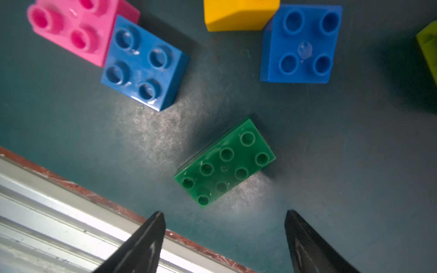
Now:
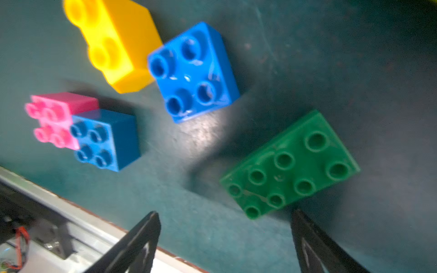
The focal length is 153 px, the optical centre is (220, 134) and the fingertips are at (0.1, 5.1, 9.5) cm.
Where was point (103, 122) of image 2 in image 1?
[171, 45]
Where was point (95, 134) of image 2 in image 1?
[161, 54]
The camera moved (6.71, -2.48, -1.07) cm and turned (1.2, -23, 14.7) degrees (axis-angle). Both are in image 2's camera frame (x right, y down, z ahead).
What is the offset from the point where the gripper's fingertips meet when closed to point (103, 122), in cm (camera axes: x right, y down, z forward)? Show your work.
Match in image 1: (171, 45)
Lens distortion: small
With the camera's turn undone = (171, 45) rotated by (-1.2, 23, -14.7) degrees = (215, 62)
Shift in x = 215 - 103 = 112 px
Pixels from centre = 215 - 220 = -5 px
Depth = (focal length × move right - pixels from centre × move ahead) / shift = (153 × 6.71 - (-5) × (-1.07)) / 112 = (1026.63 - 5.35) / 112 = 1021.28 / 112 = 9.1 cm
Right of the camera = (x - centre x) × depth / focal length = (103 - 220) × 9.1 / 153 = -7.0 cm
Down from the camera = (y - centre y) × depth / focal length = (122 - 134) × 9.1 / 153 = -0.7 cm
Offset = (right, down, depth) - fingertips = (-7.0, -0.7, 9.1) - (0.1, 5.1, 9.5) = (-7.1, -5.8, -0.4) cm
Between the fingers? no
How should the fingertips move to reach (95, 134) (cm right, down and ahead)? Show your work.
Match in image 1: (161, 54)
Lens distortion: small
With the camera's turn undone = (161, 54) rotated by (-1.2, 23, -14.7) degrees = (209, 73)
Shift in x = 209 - 95 = 114 px
Pixels from centre = 209 - 220 = -11 px
Depth = (focal length × move right - pixels from centre × move ahead) / shift = (153 × 6.71 - (-11) × (-1.07)) / 114 = (1026.63 - 11.77) / 114 = 1014.86 / 114 = 8.9 cm
Right of the camera = (x - centre x) × depth / focal length = (95 - 220) × 8.9 / 153 = -7.3 cm
Down from the camera = (y - centre y) × depth / focal length = (134 - 134) × 8.9 / 153 = 0.0 cm
Offset = (right, down, depth) - fingertips = (-7.3, 0.0, 8.9) - (0.1, 5.1, 9.5) = (-7.4, -5.1, -0.6) cm
Between the fingers? no
